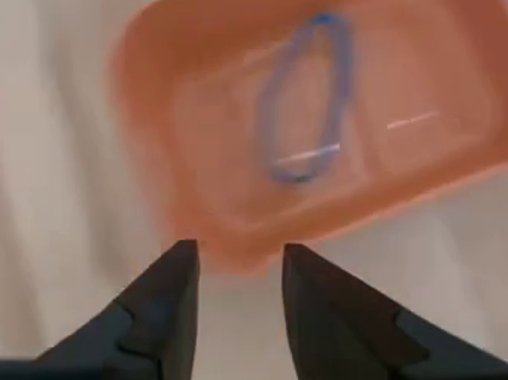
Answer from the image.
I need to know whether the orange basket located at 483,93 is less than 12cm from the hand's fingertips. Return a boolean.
false
